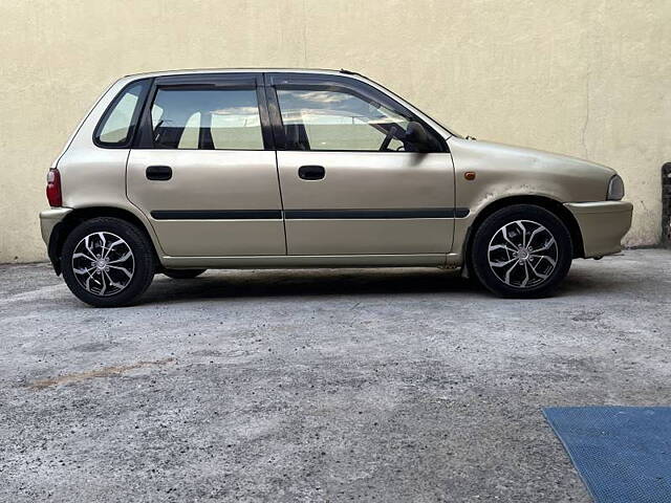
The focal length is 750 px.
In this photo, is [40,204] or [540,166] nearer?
[540,166]

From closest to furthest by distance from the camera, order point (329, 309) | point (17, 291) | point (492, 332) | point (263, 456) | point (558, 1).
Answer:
point (263, 456), point (492, 332), point (329, 309), point (17, 291), point (558, 1)

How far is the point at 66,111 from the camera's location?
28.4 feet

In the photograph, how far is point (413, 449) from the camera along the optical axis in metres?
2.71

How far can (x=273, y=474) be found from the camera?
8.32 ft

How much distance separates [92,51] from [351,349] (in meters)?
6.01

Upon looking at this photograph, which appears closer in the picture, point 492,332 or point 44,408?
point 44,408

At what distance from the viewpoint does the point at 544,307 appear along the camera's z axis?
5117mm

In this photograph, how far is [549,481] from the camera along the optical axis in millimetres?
2434

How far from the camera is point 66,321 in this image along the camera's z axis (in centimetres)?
516

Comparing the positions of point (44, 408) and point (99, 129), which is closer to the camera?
point (44, 408)

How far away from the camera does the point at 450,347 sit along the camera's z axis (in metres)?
4.09

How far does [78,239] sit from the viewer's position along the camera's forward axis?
5.43 metres

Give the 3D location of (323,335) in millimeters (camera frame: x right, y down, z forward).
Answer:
(-72, 501, 4453)

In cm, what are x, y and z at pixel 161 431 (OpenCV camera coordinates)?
(-68, 71, 295)

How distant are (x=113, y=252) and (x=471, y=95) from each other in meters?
4.71

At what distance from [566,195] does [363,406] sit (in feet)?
9.44

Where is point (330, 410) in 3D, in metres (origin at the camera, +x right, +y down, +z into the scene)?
(-0.02, 0.66, 3.13)

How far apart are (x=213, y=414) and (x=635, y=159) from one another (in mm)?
6785

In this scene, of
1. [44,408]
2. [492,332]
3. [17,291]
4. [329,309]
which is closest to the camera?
[44,408]

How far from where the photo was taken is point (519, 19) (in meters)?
8.36

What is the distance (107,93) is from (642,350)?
4.11 metres

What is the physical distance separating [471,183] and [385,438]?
2914mm
